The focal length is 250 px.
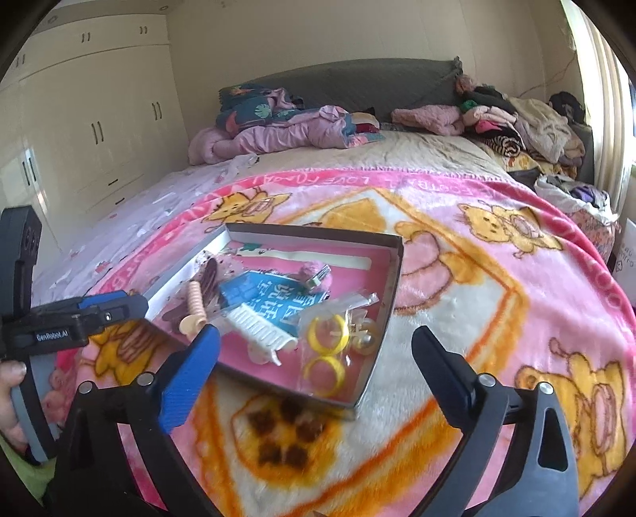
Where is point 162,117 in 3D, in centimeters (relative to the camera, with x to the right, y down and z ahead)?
(-170.3, -159.8, 196.9)

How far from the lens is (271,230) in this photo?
0.39 m

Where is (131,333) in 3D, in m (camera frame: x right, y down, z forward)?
(-0.264, 0.103, 0.265)

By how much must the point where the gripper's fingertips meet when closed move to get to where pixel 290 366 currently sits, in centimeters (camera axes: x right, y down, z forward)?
(-2.4, 6.2, 8.5)

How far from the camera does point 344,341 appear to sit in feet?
0.62

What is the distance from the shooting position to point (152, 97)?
174.9 cm

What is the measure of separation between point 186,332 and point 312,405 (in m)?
0.15

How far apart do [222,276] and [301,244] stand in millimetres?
134

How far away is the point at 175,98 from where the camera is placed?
2049mm

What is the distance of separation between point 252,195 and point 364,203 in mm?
309

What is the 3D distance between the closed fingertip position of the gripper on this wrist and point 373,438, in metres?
0.11

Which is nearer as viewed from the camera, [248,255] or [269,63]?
[248,255]

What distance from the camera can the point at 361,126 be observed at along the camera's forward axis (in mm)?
1427

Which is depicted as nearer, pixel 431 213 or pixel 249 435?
pixel 249 435

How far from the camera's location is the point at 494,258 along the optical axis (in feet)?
0.94

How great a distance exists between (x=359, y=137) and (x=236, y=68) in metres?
1.80

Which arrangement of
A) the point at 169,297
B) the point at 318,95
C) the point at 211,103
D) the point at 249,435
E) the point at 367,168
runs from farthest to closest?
the point at 211,103 > the point at 318,95 > the point at 367,168 > the point at 169,297 > the point at 249,435

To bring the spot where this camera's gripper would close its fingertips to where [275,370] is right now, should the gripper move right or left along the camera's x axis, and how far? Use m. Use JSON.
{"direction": "left", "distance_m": 0.039}

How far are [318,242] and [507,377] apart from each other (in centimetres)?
30.1

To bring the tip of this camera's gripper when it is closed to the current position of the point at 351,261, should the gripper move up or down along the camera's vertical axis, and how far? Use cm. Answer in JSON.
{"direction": "up", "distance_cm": 3.7}

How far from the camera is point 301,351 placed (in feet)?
0.65

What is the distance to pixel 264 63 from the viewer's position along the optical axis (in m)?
1.72

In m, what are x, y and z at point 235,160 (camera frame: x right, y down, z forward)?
(-0.384, -0.482, 1.055)

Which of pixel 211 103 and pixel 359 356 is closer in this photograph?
pixel 359 356

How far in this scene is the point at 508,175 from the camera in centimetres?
61.6

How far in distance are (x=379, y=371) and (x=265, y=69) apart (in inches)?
100.03

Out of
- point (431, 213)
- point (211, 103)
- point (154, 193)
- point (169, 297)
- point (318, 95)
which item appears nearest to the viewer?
point (169, 297)
